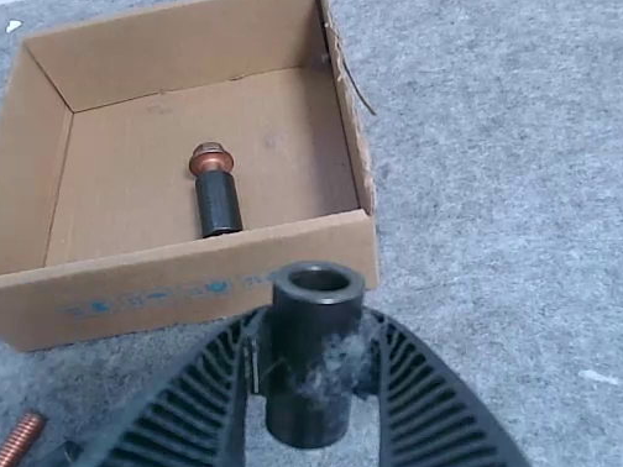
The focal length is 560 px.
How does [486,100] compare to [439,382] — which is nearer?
[439,382]

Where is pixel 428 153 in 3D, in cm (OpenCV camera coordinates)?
(5.6, -3.8, 26.4)

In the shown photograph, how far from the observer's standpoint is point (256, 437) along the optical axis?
0.677 ft

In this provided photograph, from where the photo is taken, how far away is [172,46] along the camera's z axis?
29.4cm

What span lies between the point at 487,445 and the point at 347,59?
263mm

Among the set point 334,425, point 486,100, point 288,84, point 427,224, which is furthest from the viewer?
point 288,84

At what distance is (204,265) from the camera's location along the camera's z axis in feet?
0.65

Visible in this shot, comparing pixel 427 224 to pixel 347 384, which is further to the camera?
pixel 427 224

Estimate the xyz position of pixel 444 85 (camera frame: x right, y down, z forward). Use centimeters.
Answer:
(7.0, -7.8, 28.8)

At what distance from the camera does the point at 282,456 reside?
0.659 ft

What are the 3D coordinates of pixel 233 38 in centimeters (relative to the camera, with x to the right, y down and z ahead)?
(-4.1, -10.3, 29.4)

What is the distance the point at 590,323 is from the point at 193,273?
0.486ft

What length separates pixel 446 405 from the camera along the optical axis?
0.306 ft

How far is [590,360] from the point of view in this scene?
0.20 m

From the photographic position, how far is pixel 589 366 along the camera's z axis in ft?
0.65

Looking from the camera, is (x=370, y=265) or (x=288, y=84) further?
(x=288, y=84)

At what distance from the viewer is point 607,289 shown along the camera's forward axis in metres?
0.21

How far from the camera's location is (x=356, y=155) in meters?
0.22

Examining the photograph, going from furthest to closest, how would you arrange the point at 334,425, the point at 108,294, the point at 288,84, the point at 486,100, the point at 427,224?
1. the point at 288,84
2. the point at 486,100
3. the point at 427,224
4. the point at 108,294
5. the point at 334,425

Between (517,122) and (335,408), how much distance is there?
0.20m

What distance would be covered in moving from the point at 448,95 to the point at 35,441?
0.24m

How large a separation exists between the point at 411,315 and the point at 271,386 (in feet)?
0.37

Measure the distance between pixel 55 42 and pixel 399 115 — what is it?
6.95 inches
